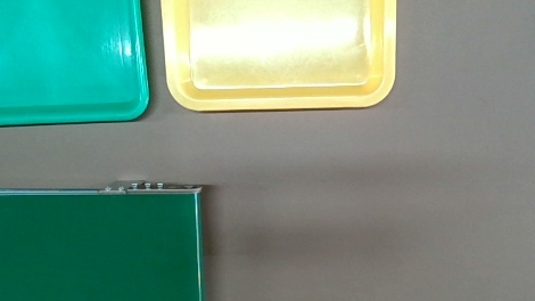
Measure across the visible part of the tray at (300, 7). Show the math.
True size ≈ 26.4 cm
Edges: (162, 7), (395, 7)
Apparent size = 395 − 162 = 233 px
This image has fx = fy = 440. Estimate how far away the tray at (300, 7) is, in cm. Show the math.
Distance = focal length × true size ÷ apparent size = 440 × 26.4 ÷ 233 = 49.9 cm
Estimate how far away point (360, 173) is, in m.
0.55
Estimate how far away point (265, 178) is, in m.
0.56
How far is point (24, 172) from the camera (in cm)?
55.8
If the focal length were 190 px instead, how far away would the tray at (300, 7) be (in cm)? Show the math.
Distance = focal length × true size ÷ apparent size = 190 × 26.4 ÷ 233 = 21.5 cm
